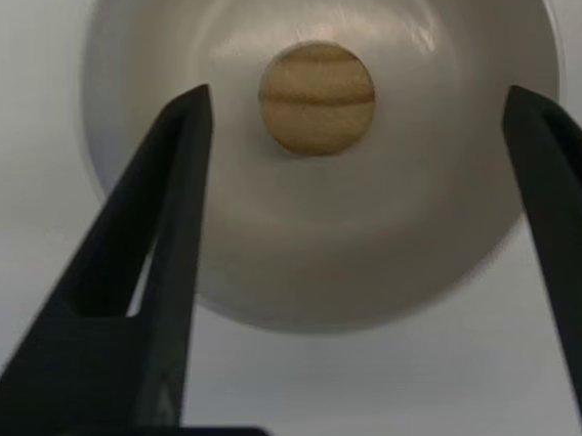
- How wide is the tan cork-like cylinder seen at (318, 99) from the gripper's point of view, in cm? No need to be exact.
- It's about 4 centimeters across.
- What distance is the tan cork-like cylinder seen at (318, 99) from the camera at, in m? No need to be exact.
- Depth: 0.20 meters.
